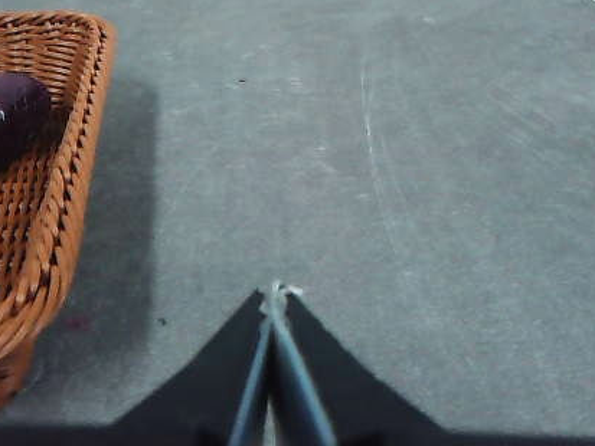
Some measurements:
depth from camera for the spot at (x=19, y=196)
Answer: 33.6 centimetres
How far into the scene is the spot at (x=30, y=209), counting from the camera?
Answer: 33.1 centimetres
For my depth test, please say which of the spot at (x=241, y=135) and the spot at (x=110, y=262) is the farther object.
Answer: the spot at (x=241, y=135)
Checking: how far is the spot at (x=574, y=215) from my camera right now?
Answer: 36.6 centimetres
is the camera less than 10 centimetres away from the spot at (x=81, y=356)
Yes or no?
Answer: no
Report the depth value at the spot at (x=545, y=289).
Answer: 31.8 centimetres
